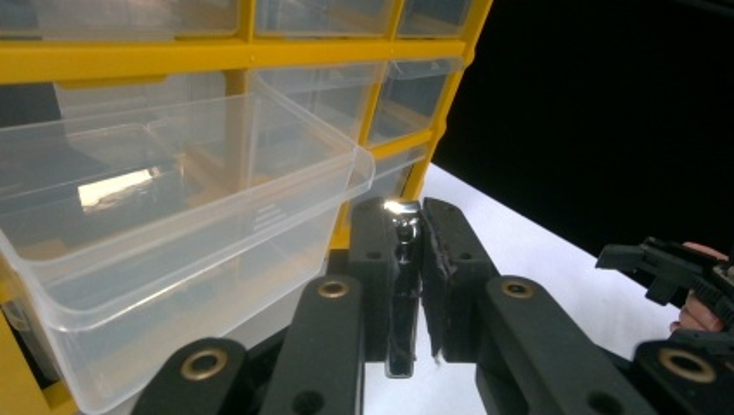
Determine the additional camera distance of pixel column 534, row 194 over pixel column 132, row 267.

109 centimeters

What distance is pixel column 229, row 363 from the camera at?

6 centimeters

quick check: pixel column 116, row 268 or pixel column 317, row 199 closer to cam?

pixel column 116, row 268

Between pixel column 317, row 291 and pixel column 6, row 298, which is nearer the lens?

pixel column 317, row 291

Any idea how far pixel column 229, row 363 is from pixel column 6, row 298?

17 centimeters

